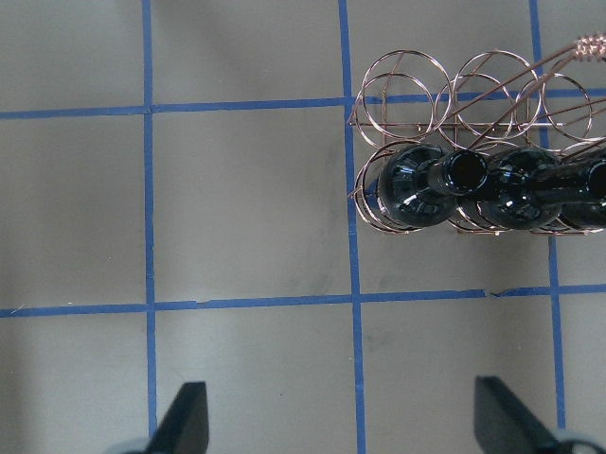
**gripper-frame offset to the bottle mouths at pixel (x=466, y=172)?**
right: 3.5 in, up: 3.2 in, forward: 4.8 in

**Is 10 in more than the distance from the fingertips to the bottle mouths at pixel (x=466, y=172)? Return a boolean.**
true

